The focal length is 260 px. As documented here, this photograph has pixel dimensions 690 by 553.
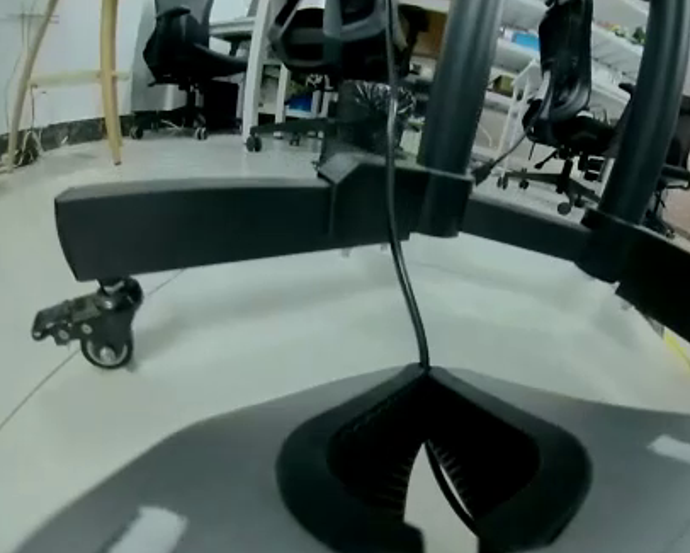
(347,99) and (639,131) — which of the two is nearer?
(639,131)

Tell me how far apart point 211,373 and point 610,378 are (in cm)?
34.5

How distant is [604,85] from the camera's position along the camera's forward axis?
0.723 meters

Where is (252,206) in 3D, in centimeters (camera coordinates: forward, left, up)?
(15.9, 5.9, 4.2)

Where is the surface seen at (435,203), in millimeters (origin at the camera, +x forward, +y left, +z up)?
(205, -77, 63)

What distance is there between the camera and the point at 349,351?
209 millimetres

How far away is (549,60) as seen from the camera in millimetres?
674

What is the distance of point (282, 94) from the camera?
1.322 metres

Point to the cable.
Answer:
[401,271]

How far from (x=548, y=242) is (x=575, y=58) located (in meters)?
1.197

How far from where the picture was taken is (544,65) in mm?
722

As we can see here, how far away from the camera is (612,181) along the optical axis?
0.148 m

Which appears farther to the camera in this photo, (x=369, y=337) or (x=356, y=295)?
(x=356, y=295)

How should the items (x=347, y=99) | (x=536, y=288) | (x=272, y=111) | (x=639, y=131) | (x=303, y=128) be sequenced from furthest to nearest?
(x=272, y=111), (x=303, y=128), (x=347, y=99), (x=536, y=288), (x=639, y=131)

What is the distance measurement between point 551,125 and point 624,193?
3.403ft

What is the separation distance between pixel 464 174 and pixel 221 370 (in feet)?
0.825

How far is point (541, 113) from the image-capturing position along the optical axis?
0.770 m

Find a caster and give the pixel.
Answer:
(90, 325)

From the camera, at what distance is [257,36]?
87.3cm
